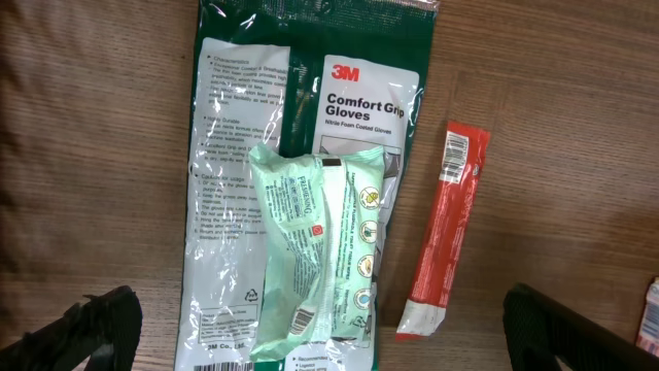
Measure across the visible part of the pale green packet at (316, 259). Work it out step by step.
Physical size ≈ 10.8 cm
Endpoints: (316, 154), (317, 340)
Size in the image = sqrt((317 - 316)^2 + (340 - 154)^2) = 186 px
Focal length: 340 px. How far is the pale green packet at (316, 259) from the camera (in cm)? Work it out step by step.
Distance from the camera = focal length * physical size / size in the image = 340 * 10.8 / 186 = 19.7 cm
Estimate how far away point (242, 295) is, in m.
0.201
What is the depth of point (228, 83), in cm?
18.9
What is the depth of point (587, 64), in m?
0.232
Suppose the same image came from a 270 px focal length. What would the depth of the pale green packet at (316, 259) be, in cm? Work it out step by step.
Distance from the camera = focal length * physical size / size in the image = 270 * 10.8 / 186 = 15.7 cm
